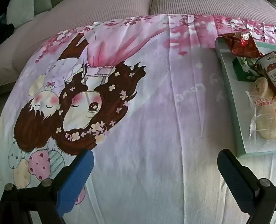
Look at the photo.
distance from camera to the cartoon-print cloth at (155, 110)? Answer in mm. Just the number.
233
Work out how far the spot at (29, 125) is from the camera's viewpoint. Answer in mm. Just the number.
272
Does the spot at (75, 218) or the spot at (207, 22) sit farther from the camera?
spot at (207, 22)
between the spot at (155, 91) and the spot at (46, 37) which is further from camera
spot at (46, 37)
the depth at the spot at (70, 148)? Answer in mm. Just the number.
234
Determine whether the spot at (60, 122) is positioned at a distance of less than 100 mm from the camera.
No.
